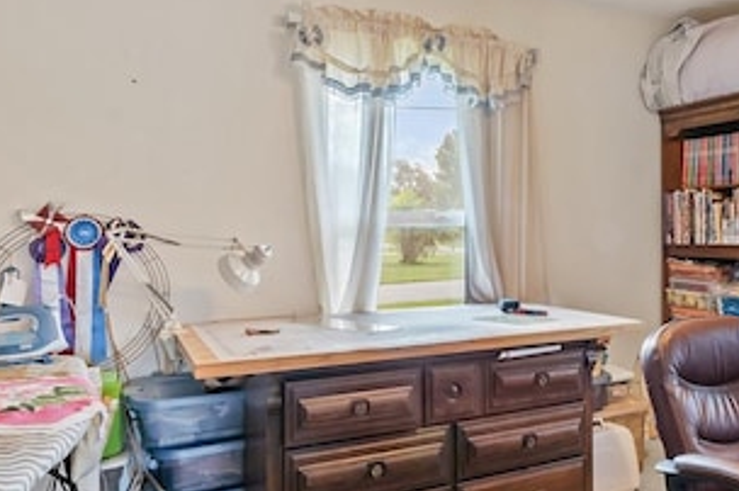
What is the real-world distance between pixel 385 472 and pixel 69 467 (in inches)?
35.2

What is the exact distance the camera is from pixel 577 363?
2626mm

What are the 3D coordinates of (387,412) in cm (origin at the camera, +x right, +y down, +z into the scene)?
(8, 53, 238)

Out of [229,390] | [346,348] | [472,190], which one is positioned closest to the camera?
[346,348]

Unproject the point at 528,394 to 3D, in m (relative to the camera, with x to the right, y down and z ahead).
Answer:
(0.58, 0.54, 2.57)

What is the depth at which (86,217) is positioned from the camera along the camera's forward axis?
286cm

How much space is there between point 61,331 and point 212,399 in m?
0.53

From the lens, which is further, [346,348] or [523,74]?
[523,74]

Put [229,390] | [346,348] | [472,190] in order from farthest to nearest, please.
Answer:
1. [472,190]
2. [229,390]
3. [346,348]

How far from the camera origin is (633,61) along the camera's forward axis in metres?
3.70

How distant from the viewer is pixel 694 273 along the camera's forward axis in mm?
3626

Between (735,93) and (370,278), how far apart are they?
2002 millimetres

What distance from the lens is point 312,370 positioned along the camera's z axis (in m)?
2.30

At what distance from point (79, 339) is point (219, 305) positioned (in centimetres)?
48

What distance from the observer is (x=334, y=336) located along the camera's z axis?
257 centimetres

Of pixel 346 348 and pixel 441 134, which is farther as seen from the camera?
pixel 441 134

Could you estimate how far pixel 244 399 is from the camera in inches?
105

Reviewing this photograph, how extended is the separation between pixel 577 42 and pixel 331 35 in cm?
135

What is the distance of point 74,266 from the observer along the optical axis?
2853mm

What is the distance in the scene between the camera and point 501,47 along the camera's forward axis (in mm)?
3300

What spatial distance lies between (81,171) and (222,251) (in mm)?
577

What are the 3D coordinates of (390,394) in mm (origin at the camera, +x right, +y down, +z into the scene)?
(84, 475, 2383)
